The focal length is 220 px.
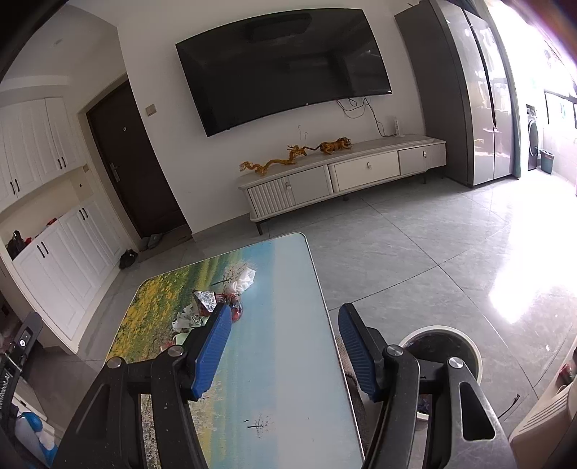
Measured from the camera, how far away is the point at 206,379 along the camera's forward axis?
0.073 metres

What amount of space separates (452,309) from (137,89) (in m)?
2.523

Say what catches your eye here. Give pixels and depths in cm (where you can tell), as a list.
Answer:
- table (285,379): 29.3 cm
- round white trash bin (465,348)

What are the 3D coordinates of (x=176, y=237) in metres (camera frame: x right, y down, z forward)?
(-1.186, -0.148, 2.223)

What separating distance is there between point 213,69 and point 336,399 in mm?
1869

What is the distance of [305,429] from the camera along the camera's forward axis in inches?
8.69

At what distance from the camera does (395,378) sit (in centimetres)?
6.0

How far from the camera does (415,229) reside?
47.23 inches

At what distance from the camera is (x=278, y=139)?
1568 mm

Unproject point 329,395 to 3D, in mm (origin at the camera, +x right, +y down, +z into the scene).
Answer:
(61, 197, 254)

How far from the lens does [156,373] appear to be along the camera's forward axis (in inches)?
2.38

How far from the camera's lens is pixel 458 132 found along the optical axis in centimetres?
123.6

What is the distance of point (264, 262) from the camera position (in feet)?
1.814

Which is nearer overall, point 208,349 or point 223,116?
point 208,349

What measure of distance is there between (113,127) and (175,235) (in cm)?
159.3

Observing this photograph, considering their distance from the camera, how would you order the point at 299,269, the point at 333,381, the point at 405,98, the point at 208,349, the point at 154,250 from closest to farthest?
the point at 208,349 → the point at 333,381 → the point at 299,269 → the point at 405,98 → the point at 154,250

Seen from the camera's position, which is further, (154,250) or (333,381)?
(154,250)

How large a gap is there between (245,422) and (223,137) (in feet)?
5.676
